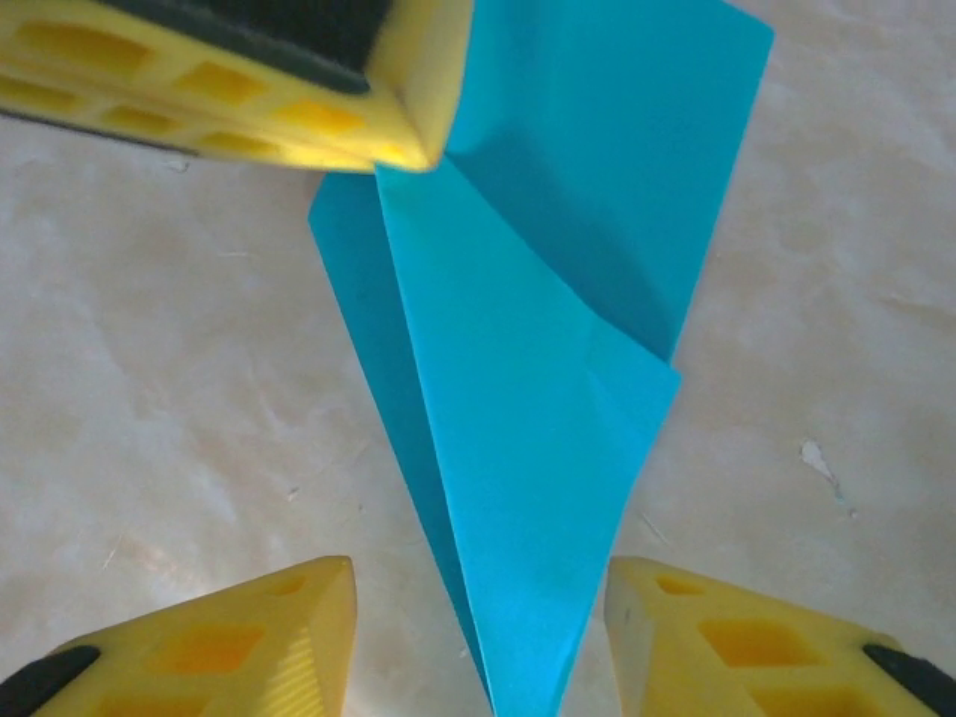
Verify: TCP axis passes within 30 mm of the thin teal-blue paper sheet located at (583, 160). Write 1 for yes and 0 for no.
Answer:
0
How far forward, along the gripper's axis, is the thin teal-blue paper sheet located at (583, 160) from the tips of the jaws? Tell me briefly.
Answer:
91 mm from the fingertips.
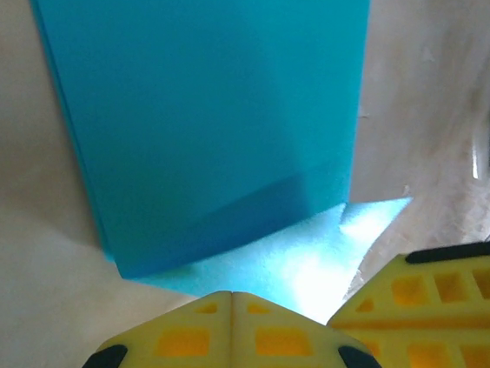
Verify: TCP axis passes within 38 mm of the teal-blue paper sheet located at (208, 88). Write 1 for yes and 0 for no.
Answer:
0
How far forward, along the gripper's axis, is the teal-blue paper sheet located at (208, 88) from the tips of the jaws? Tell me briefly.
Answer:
13 mm from the fingertips.
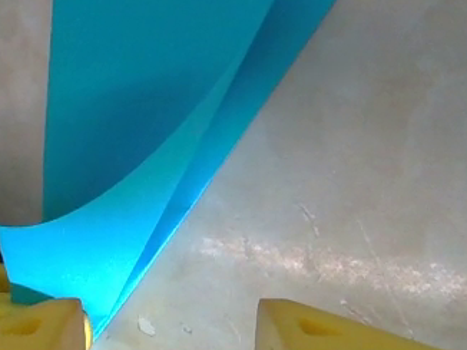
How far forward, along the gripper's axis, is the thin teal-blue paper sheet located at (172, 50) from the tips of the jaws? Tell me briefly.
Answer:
79 mm from the fingertips.
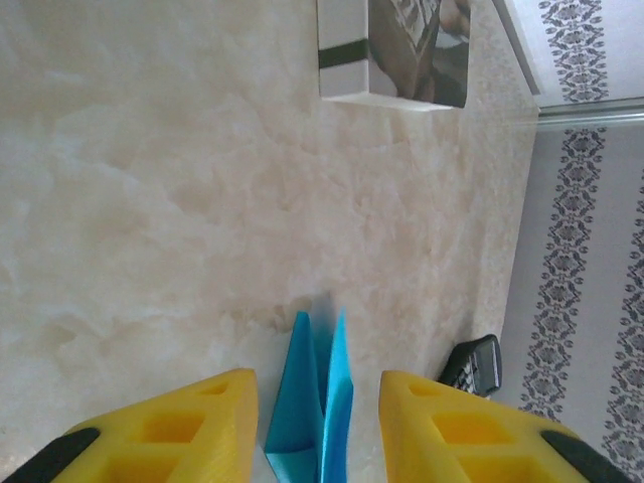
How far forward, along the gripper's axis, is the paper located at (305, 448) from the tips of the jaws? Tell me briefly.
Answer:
129 mm from the fingertips.
